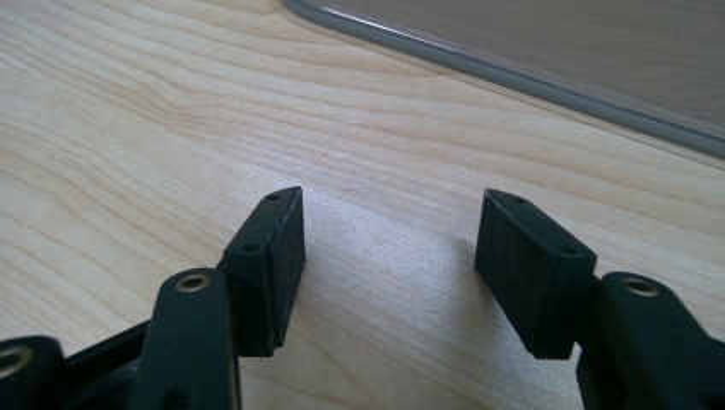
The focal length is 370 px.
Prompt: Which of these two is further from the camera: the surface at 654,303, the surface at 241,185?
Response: the surface at 241,185

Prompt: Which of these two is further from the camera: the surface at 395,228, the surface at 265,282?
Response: the surface at 395,228

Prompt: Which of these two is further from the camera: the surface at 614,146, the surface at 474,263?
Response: the surface at 614,146

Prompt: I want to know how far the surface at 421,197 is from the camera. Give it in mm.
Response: roughly 118 mm

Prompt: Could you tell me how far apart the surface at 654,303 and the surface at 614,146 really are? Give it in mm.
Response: roughly 88 mm

